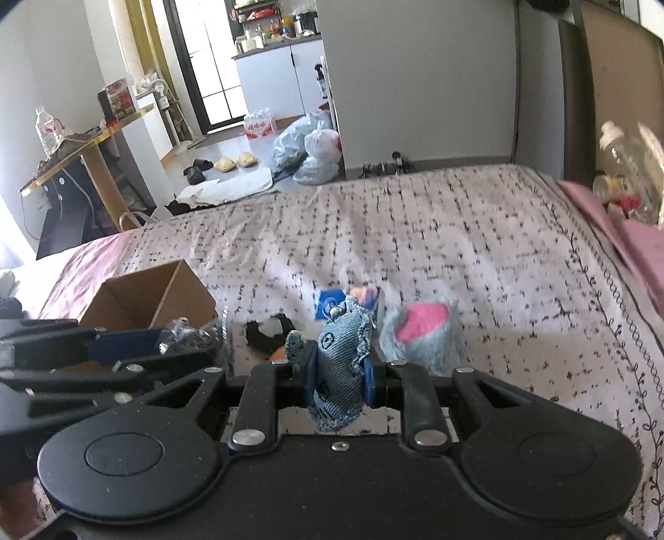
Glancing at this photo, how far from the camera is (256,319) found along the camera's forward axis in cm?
38.3

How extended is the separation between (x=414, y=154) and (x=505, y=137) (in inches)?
20.72

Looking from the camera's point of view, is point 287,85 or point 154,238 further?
point 287,85

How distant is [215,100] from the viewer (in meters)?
2.718

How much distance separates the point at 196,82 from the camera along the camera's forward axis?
2538mm

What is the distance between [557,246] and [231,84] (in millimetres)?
3272

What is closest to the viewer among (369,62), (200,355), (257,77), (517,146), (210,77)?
(200,355)

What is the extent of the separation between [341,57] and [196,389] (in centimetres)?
146.3

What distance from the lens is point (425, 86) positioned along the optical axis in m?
1.225

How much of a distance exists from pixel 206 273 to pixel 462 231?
391mm

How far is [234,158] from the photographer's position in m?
2.150

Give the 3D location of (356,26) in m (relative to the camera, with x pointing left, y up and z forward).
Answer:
(-0.071, 1.080, 1.036)

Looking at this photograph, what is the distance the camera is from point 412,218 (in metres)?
0.476

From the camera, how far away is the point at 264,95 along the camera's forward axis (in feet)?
7.529

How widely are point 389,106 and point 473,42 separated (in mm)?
550

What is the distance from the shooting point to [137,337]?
0.487 ft

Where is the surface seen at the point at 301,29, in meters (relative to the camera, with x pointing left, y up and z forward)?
(0.336, 2.110, 2.044)

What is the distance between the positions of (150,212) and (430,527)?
174.7 centimetres

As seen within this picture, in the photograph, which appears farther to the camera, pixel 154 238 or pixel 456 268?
pixel 154 238

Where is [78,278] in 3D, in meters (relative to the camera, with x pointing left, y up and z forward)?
(0.639, -0.011, 0.555)

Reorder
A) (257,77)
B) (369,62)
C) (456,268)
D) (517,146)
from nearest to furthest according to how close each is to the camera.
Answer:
1. (456,268)
2. (369,62)
3. (517,146)
4. (257,77)

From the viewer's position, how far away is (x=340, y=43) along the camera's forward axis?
109.5 centimetres

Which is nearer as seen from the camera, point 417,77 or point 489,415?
point 489,415
